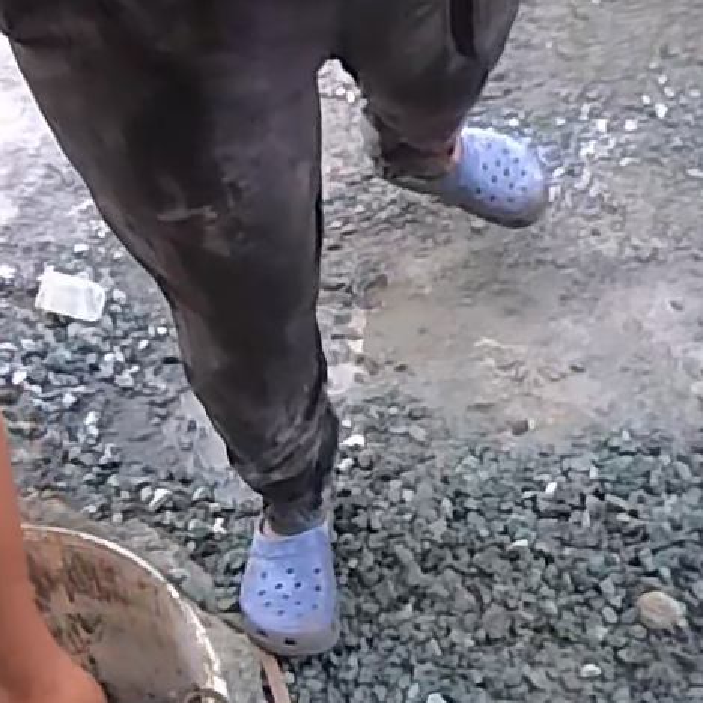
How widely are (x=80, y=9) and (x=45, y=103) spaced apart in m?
0.095

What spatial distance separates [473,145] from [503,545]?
61.6 centimetres

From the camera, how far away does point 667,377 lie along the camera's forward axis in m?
1.281

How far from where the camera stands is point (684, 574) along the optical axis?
0.924m

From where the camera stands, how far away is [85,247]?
1.427 metres

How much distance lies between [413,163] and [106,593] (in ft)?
2.636

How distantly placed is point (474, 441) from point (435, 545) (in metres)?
0.203

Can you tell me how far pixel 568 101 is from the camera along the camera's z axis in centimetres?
166.6

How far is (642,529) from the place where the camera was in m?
1.032

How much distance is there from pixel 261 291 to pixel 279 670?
0.492 meters

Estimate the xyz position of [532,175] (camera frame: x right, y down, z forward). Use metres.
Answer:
(0.263, -0.242, 1.311)

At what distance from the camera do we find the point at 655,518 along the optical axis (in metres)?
1.037

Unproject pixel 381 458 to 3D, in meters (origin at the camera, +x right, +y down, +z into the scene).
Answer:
(0.042, 0.159, 1.189)

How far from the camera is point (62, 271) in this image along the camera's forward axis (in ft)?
4.457

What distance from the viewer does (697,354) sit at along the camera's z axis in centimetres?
131.3

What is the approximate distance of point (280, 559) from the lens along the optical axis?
39.55 inches

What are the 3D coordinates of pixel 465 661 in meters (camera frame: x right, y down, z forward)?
(0.128, 0.348, 0.889)

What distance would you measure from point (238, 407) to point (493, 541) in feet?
1.405
